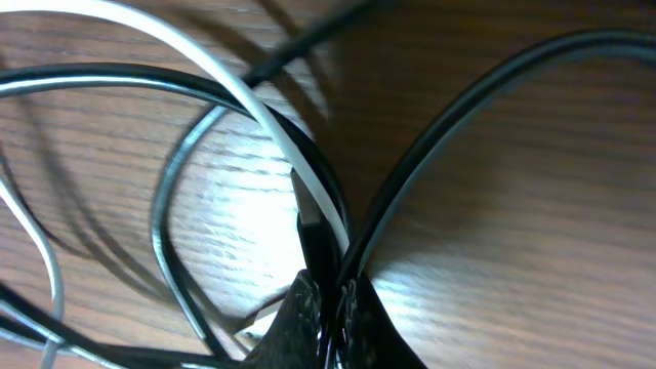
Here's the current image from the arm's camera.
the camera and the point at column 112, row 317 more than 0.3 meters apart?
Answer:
No
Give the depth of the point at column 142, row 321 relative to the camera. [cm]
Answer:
12.2
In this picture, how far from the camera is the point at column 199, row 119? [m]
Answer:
0.086
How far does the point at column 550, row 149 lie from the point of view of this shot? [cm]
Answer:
7.5
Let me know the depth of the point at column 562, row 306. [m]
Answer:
0.090
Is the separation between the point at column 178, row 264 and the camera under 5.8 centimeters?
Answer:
No
